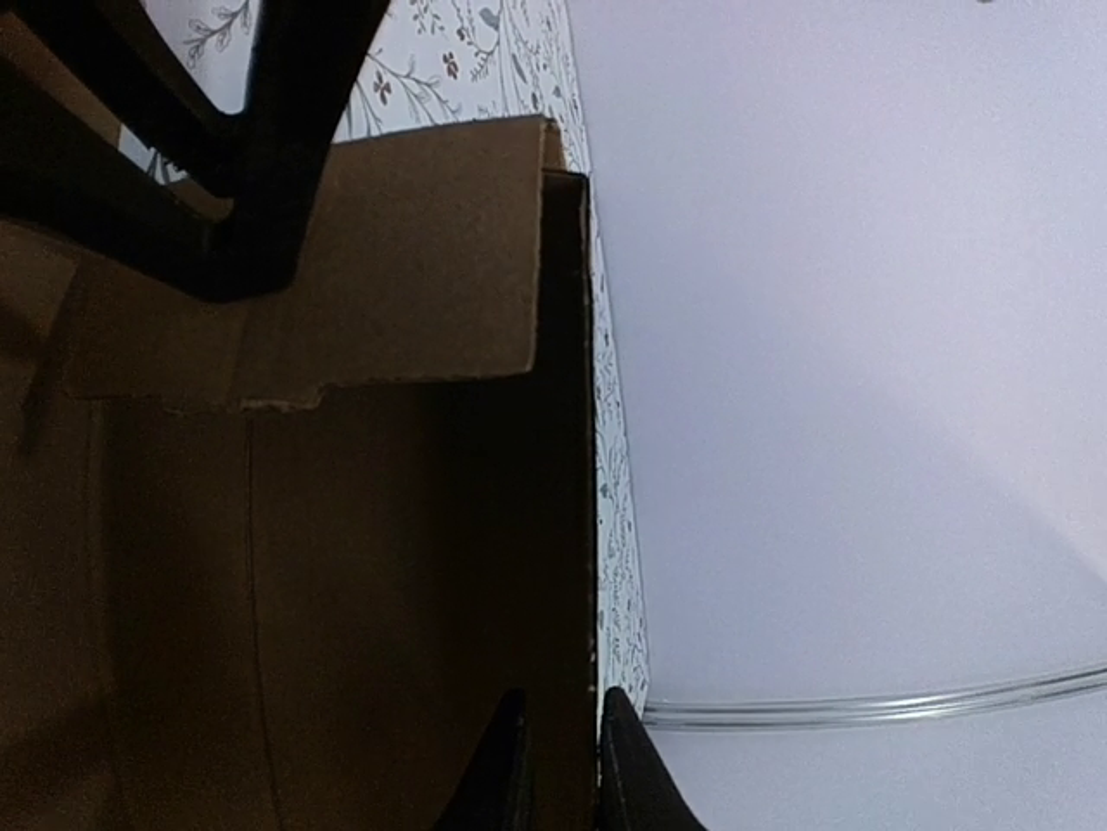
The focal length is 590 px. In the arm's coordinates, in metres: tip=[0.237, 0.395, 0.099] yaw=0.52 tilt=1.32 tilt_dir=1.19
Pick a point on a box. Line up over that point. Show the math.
Box: at (305, 535)
Going straight down, the gripper lands at: (223, 658)
Offset right in the picture ≈ 0.007 m
Offset up in the picture ≈ 0.032 m
Picture right, in the arm's axes = (cos(yaw), sin(yaw)) = (cos(0.52), sin(0.52)) = (0.868, 0.497)
Picture up, in the arm's axes = (-sin(yaw), cos(yaw)) = (-0.497, 0.868)
Move = offset right × picture right + offset up × picture up = 0.007 × (0.868, 0.497) + 0.032 × (-0.497, 0.868) = (-0.010, 0.031) m
Target = tip + move = (0.237, 0.395) + (-0.010, 0.031) = (0.227, 0.426) m
Length of the move = √((-0.010)² + 0.031²) = 0.033 m
Lined up before moving (within 0.02 m)? 0.033 ≥ 0.02, so no
